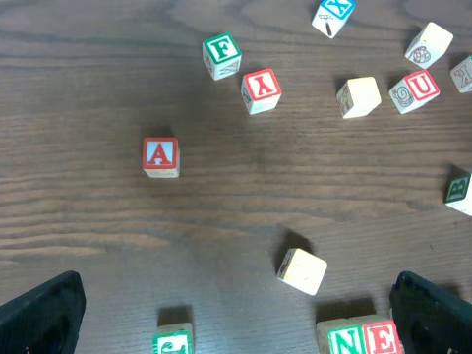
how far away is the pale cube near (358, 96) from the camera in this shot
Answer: ~12.5 inches
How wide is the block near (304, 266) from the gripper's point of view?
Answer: ~1.4 inches
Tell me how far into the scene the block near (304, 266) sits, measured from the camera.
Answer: ~10.7 inches
